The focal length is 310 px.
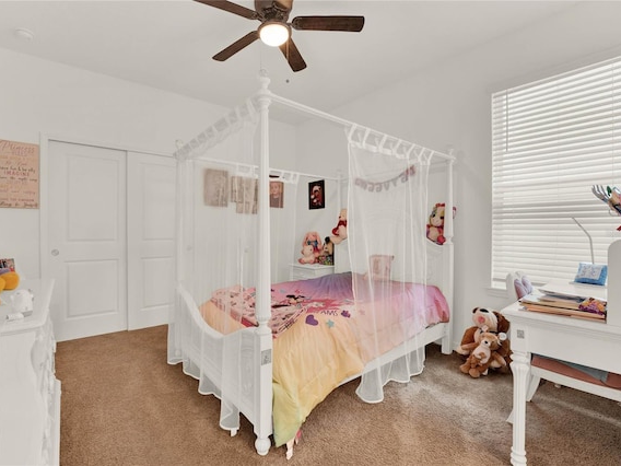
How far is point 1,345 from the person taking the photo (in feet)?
2.96

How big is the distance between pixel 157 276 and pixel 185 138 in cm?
176

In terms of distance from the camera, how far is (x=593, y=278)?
2065 mm

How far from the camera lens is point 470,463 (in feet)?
5.26

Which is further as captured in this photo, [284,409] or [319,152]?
[319,152]

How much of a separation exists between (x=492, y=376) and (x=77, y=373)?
3.35m

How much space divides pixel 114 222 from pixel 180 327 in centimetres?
171

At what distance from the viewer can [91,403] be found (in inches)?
79.9

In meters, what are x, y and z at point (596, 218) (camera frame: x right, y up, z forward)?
(2.09, 0.11, 2.37)

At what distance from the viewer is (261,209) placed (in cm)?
165

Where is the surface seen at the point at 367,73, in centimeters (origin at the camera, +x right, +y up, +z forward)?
(60, 170, 333)

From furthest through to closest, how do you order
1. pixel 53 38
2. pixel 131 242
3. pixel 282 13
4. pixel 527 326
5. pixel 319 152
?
pixel 319 152 > pixel 131 242 > pixel 53 38 > pixel 282 13 > pixel 527 326

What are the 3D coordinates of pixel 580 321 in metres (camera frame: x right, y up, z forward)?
(1.18, -0.39, 1.41)

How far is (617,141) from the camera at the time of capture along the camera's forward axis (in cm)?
230

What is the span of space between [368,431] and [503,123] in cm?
270

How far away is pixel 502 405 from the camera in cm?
213

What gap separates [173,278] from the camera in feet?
8.75

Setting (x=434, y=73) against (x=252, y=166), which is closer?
(x=252, y=166)

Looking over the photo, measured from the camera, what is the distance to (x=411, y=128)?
11.2 ft

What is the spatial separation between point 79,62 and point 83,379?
9.81ft

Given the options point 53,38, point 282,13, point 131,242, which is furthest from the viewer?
point 131,242

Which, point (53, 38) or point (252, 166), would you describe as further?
point (53, 38)

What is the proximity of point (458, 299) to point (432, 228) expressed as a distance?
73 cm
